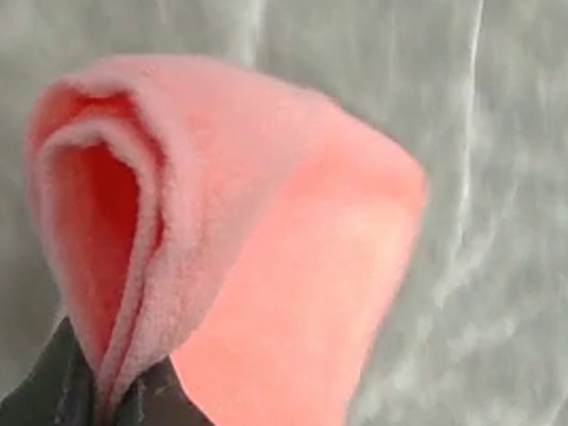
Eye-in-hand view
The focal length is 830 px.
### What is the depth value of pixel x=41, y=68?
26.3 cm

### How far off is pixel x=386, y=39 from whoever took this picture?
34.1 cm

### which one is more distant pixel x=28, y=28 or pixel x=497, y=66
pixel x=497, y=66

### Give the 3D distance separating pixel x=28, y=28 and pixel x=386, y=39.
14.7 cm

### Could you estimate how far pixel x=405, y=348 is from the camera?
37.2 cm

